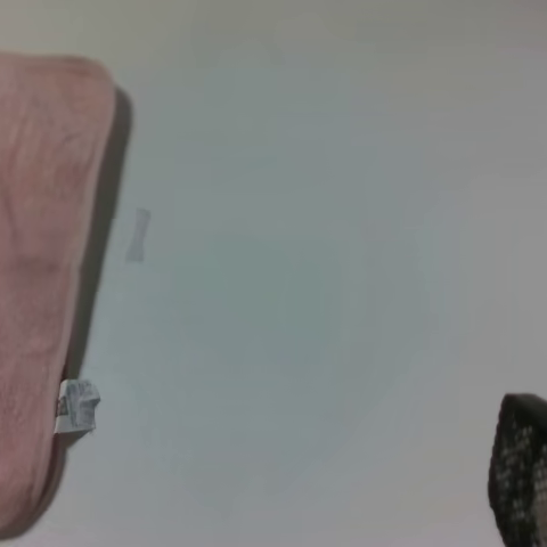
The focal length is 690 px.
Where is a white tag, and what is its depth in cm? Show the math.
Position in the image: (79, 399)
Edges: (74, 431), (81, 380)
Size in pixels = sqrt((81 - 74)**2 + (431 - 380)**2) = 51 px
Physical size ~ 2.8 cm
Distance = focal length * physical size / size in pixels = 690 * 2.8 / 51 = 37.9 cm
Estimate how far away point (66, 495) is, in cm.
37.1
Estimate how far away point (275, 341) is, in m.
0.41
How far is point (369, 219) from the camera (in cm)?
45.8
